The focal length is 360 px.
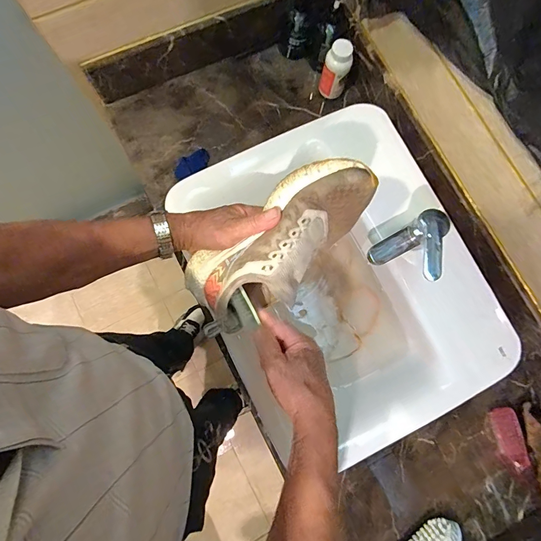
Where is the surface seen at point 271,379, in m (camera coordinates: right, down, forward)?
(0.001, 0.121, 0.404)

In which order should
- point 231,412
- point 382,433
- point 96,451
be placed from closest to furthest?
point 96,451 < point 382,433 < point 231,412

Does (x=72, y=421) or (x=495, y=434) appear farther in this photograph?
(x=495, y=434)

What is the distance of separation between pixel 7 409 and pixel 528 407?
0.812m

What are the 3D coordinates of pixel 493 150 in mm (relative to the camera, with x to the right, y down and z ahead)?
(365, -196, 593)

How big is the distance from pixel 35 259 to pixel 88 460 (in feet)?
0.787

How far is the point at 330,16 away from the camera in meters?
0.751

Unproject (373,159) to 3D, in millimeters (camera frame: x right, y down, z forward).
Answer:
(195, -209, 685)

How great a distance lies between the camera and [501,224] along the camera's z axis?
24.66 inches

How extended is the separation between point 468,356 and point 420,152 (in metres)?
0.400

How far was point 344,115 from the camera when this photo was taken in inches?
27.39

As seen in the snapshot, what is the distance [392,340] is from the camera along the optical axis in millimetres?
684

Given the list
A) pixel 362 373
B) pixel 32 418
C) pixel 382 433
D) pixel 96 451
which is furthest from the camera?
pixel 362 373

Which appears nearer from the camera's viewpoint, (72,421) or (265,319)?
(72,421)

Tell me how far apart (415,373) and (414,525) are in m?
0.274

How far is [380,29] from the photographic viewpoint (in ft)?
2.371

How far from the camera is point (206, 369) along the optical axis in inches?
54.80

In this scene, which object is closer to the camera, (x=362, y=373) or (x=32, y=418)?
(x=32, y=418)

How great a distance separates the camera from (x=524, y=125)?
0.452 meters

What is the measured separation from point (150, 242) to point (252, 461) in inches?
46.20

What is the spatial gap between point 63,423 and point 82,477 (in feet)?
0.131

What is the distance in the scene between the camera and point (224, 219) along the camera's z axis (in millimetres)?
473

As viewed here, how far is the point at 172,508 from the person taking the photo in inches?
12.26
